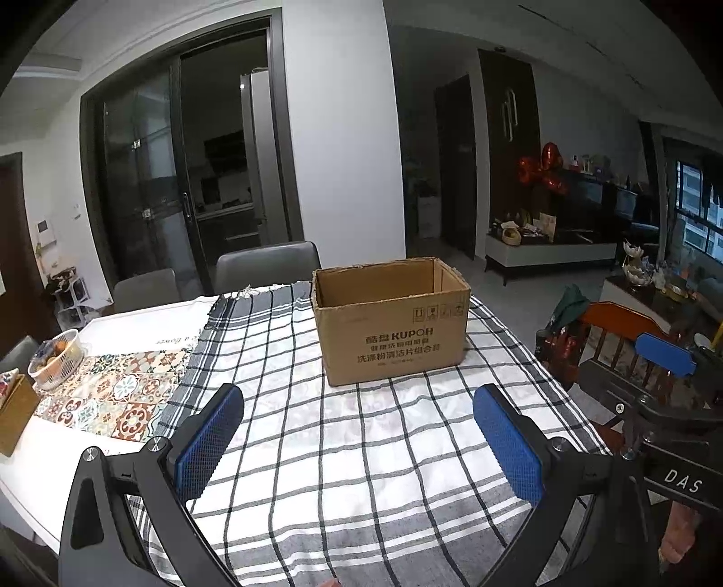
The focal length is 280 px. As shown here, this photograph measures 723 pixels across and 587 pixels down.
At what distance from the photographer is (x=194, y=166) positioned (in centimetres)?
291.4

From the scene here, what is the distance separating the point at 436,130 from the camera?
10.223 ft

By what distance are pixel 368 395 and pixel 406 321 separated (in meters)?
0.135

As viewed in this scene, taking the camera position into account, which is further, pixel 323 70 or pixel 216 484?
pixel 323 70

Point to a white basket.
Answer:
(56,361)

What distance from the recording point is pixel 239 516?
0.808 feet

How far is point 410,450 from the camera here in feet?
1.081

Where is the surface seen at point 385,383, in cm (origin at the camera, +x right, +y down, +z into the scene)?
(4.6, 12.7, 44.9)

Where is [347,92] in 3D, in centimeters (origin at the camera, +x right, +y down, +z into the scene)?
(-5.6, -116.4, 117.8)

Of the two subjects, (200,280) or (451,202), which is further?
(451,202)

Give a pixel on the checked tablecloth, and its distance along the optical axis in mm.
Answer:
(362,451), 336 mm

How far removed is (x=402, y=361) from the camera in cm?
44.0

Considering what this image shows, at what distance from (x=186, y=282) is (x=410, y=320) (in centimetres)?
182.3

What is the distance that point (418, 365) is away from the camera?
44.9 cm

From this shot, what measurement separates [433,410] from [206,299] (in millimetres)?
778

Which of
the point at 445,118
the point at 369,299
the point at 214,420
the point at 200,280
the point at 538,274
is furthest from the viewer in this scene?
the point at 445,118

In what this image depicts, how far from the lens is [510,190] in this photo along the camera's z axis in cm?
224.4

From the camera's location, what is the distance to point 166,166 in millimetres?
1281

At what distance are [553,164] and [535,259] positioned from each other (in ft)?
3.511

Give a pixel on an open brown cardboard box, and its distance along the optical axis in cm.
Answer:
(390, 325), 40.0 cm
